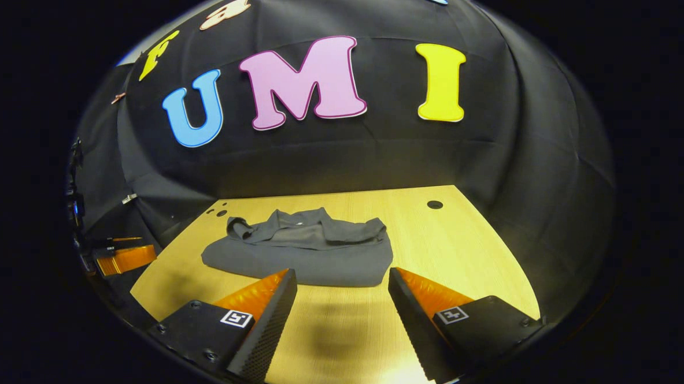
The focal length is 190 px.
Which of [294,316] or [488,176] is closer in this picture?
[294,316]

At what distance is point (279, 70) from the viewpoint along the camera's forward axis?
16.04 inches

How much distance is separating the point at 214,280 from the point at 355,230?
0.410 m

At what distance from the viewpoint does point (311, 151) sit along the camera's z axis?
23.22 inches

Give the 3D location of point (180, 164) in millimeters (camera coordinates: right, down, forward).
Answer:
(-742, -149, 604)

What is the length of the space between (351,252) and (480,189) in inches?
23.93

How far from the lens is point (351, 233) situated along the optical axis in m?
0.461

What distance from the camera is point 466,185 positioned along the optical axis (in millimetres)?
628

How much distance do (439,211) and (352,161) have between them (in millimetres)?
339

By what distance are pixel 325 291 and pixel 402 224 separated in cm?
29.2

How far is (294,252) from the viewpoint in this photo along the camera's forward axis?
44.0cm

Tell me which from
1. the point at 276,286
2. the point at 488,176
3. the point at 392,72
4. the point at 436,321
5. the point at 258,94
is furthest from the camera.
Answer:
the point at 488,176

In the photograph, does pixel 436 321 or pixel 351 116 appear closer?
pixel 436 321

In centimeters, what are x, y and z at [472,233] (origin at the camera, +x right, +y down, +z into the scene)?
(34.7, 12.3, 39.2)

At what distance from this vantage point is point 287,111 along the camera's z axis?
49.3cm

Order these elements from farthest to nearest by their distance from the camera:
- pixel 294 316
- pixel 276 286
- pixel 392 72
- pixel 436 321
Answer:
pixel 392 72 > pixel 294 316 > pixel 276 286 > pixel 436 321

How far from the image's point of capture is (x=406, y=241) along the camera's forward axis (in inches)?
16.77

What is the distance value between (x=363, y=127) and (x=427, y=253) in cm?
43.2

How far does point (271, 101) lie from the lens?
0.468m

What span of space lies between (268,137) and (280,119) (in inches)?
3.32

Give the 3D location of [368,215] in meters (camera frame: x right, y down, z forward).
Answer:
(0.081, 0.081, 0.564)

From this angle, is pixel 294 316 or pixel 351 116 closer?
pixel 294 316

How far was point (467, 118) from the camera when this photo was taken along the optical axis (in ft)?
1.532
